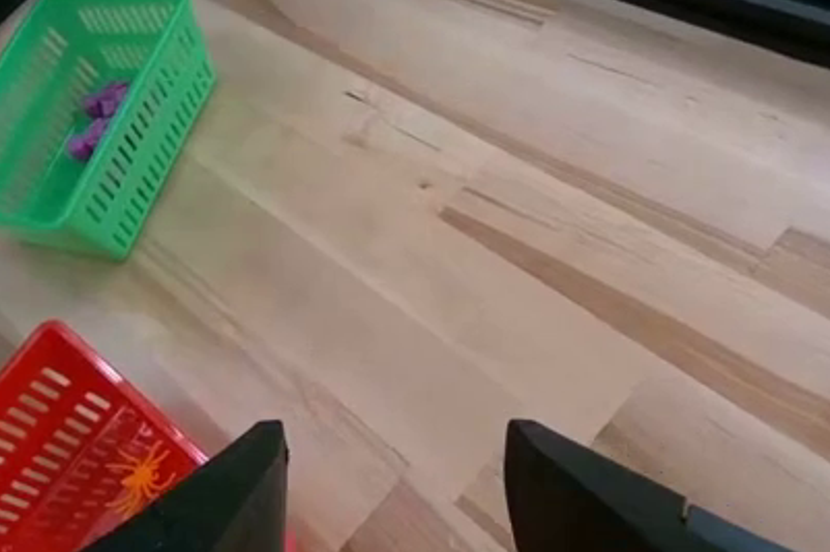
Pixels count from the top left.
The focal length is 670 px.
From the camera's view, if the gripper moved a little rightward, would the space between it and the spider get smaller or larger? larger
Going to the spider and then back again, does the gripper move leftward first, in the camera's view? yes
